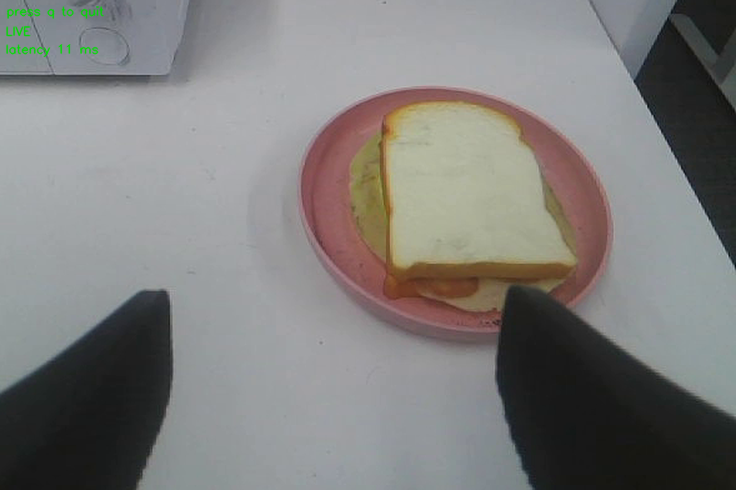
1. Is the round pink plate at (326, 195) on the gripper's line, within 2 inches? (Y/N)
N.
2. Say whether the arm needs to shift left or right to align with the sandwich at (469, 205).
Right!
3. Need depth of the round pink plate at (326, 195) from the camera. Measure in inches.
Looks like 17.6 inches.
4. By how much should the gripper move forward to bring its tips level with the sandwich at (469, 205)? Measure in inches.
10.0 inches.
